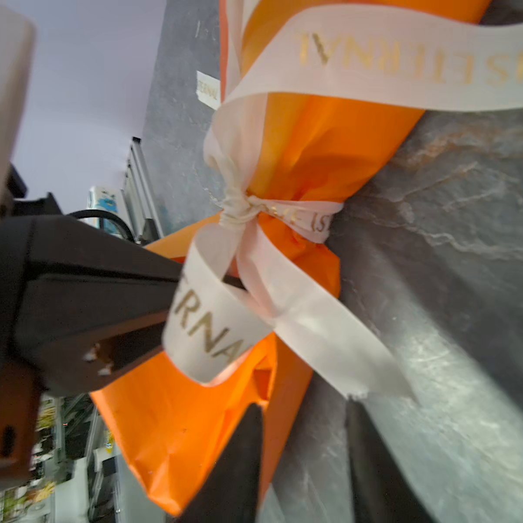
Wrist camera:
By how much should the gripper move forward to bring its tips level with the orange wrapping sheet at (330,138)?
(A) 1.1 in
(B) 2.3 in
B

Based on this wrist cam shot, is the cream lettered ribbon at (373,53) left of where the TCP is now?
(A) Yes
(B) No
B

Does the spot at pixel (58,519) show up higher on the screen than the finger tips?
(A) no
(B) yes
A

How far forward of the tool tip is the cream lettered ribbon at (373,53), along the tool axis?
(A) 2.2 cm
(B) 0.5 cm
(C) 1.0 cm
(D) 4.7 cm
D

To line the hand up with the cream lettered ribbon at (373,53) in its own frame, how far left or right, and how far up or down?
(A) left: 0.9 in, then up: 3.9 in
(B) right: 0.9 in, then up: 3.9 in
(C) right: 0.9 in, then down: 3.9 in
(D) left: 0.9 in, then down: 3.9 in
B

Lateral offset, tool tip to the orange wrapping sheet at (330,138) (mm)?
right: 12 mm

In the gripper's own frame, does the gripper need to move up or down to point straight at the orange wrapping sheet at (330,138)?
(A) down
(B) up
B

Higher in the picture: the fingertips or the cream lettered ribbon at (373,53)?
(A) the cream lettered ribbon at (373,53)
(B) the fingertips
A

